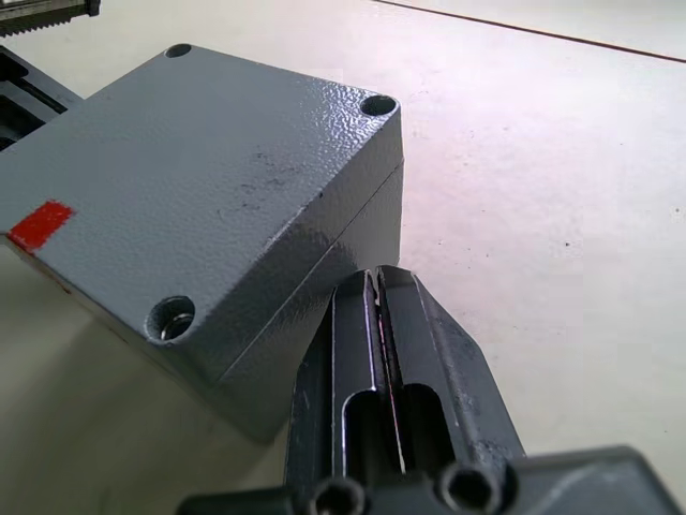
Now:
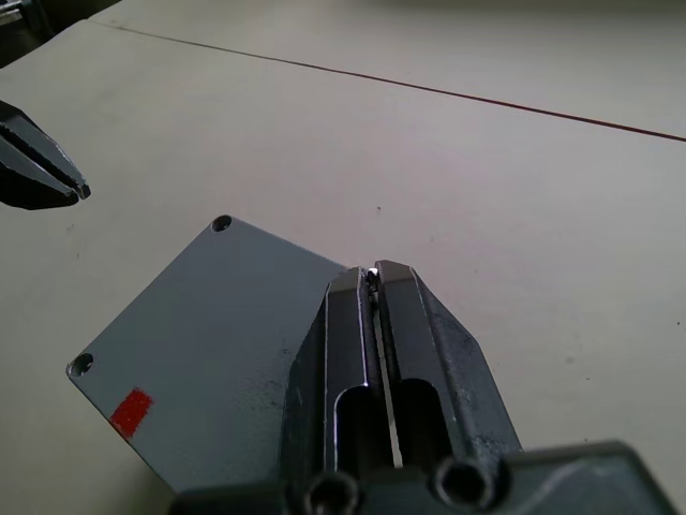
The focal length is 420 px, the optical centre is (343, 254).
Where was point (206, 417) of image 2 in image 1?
[119, 220]
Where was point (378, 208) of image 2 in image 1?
hidden
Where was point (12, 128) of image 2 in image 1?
out of view
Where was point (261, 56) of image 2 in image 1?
out of view
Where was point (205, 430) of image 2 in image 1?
[116, 234]
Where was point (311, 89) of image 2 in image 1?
out of view
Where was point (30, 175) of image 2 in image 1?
out of view
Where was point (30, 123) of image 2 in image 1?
out of view
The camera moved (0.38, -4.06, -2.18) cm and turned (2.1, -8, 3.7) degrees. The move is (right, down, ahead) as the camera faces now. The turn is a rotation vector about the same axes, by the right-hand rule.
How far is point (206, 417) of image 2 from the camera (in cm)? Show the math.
In image 1: (119, 220)
Lens distortion: small
Without the rotation = (119, 220) rotated by (-2.1, 8, -3.7) degrees = (189, 249)
Disparity in y = 249 − 417 = -168 px
Pixels from centre = 249 − 254 = -5 px
Depth = (focal length × move down − pixels from centre × move ahead) ÷ disparity = (420 × (-4.06) − (-5) × (-2.18)) ÷ (-168) = (-1705.2 − 10.9) ÷ (-168) = -1716.1 ÷ (-168) = 10.2 cm
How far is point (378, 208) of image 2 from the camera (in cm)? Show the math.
In image 1: hidden, so can't triangulate
Estimated depth ≈ 20.4 cm
